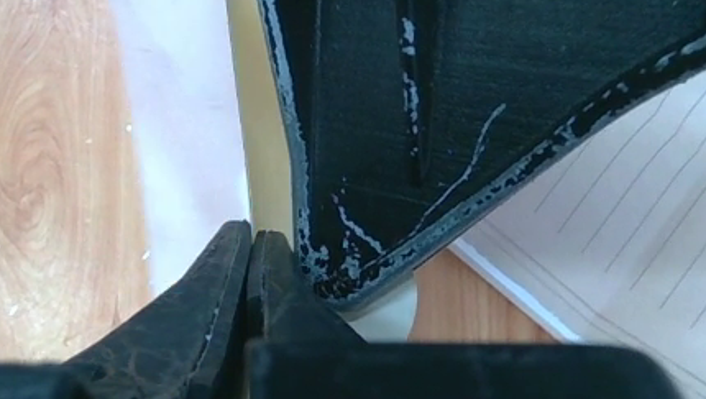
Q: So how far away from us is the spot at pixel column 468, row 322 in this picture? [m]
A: 0.285
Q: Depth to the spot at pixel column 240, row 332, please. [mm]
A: 97
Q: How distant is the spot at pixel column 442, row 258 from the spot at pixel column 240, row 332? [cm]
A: 19.1
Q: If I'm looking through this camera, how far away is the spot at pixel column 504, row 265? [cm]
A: 28.1
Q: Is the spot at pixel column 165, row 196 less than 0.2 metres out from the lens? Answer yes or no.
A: No
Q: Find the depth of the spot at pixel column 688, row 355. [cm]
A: 27.1
